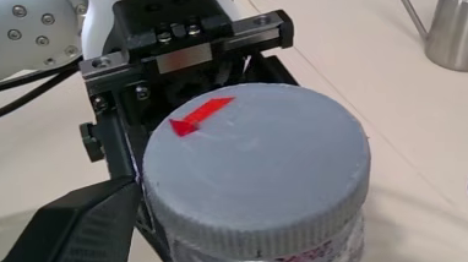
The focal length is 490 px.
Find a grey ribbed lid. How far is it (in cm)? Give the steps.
Location: (260, 164)
Edge pixels: (143, 172), (369, 172)
Apparent span = 369 - 143 = 226 px
Actual span ≈ 4.5 cm
Distance = focal length · actual span / apparent span = 490 · 4.5 / 226 = 9.8 cm
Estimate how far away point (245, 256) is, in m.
0.09
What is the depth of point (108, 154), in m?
0.15
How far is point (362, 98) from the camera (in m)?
0.49
